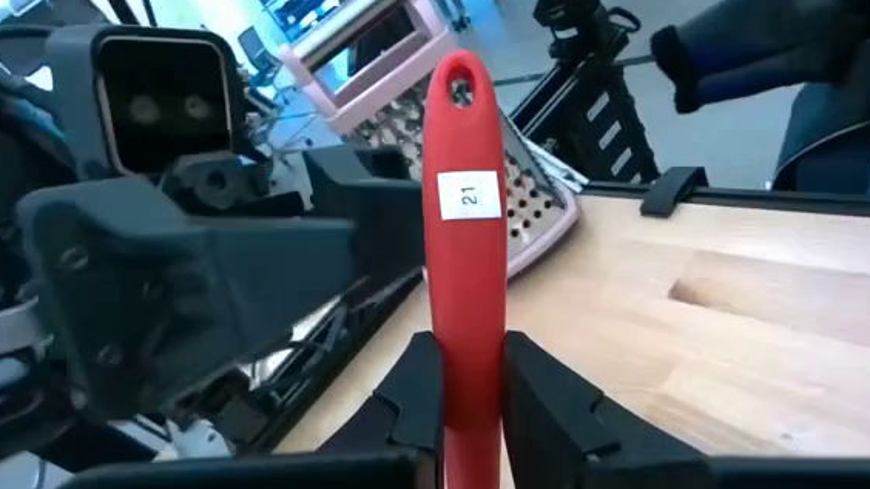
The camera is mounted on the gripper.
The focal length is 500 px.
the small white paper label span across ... 1.2 centimetres
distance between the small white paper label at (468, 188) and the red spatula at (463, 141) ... 1.0 centimetres
